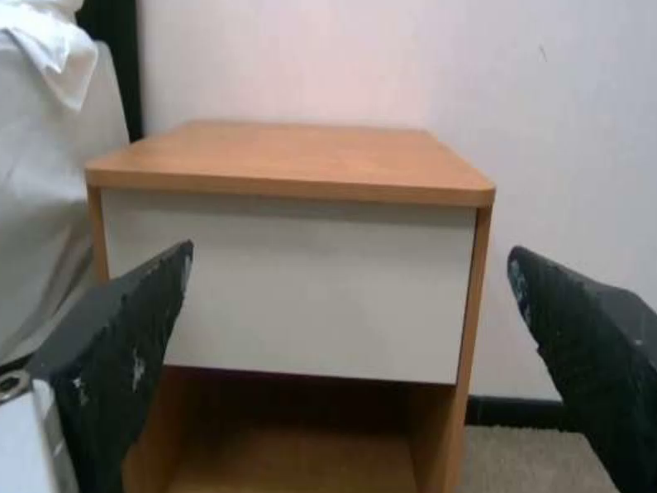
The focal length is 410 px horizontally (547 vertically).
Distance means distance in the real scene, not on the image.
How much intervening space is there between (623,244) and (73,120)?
33.42 inches

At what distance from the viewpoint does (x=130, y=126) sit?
0.65 meters

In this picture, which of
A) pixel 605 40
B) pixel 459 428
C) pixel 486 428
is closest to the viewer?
pixel 459 428

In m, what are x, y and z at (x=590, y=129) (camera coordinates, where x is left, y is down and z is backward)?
(-0.425, -0.143, -0.656)

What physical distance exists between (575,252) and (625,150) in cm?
14.3

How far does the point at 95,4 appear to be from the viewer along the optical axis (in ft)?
1.87

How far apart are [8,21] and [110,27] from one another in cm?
21.5

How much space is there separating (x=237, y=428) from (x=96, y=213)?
38.0 cm

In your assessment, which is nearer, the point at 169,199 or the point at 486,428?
the point at 169,199

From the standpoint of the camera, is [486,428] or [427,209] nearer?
[427,209]

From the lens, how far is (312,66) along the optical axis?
25.49 inches

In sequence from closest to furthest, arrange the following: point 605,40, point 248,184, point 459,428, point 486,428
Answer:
point 248,184 → point 459,428 → point 605,40 → point 486,428

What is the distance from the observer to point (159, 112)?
2.201 ft

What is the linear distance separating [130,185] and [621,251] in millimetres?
773

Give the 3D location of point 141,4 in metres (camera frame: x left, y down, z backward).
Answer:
(0.299, -0.290, -0.631)

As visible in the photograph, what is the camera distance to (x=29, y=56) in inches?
15.60

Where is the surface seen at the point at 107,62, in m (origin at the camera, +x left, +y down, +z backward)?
(0.323, -0.201, -0.573)

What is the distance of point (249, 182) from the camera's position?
348mm

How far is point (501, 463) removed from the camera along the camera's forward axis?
0.72 m

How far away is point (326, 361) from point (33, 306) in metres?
0.29

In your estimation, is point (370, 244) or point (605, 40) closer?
point (370, 244)

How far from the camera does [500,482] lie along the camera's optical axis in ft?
2.26

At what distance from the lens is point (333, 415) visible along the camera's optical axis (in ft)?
2.25
